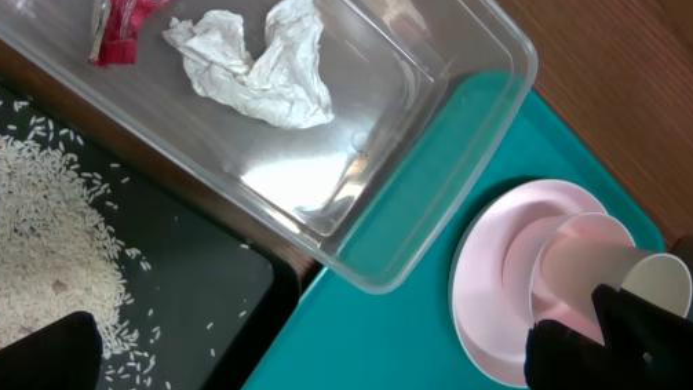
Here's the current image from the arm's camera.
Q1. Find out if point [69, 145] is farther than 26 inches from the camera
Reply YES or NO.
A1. NO

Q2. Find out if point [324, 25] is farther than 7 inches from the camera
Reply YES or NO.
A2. YES

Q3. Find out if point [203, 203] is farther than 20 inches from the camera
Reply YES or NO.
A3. NO

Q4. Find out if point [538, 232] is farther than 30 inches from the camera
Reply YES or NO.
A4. NO

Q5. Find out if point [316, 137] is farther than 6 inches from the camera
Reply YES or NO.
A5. YES

